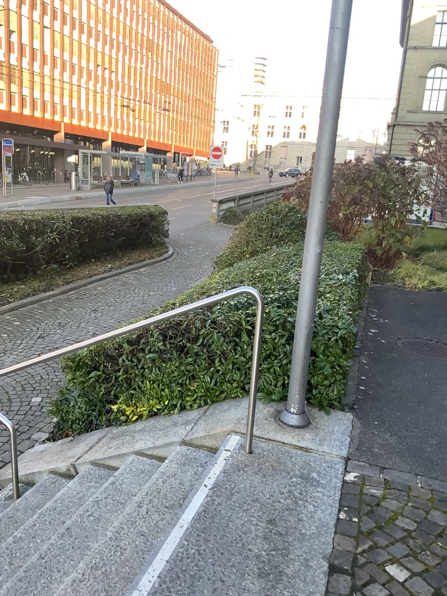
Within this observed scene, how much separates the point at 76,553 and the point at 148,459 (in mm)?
842

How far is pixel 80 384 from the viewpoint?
4259 millimetres

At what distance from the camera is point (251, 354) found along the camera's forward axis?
2672 millimetres

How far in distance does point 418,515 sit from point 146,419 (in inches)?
84.2

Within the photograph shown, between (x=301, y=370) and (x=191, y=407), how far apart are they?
104cm

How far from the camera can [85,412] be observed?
424 cm

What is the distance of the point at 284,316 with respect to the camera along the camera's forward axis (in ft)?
13.6

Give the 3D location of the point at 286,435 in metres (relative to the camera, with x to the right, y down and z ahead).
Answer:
(0.40, 0.86, 3.11)

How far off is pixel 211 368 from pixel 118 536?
63.7 inches

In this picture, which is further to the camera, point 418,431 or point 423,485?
point 418,431

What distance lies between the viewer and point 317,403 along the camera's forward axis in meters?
3.48

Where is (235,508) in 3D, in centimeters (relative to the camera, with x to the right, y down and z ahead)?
(6, 101, 239)

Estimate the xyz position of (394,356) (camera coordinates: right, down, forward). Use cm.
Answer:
(165, 57, 480)

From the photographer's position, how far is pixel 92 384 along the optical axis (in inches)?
167

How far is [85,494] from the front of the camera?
119 inches

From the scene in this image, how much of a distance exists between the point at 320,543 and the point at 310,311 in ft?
4.60

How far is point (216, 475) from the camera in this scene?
263 cm

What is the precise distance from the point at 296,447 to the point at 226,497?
663 millimetres

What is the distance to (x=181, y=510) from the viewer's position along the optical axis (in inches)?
97.5
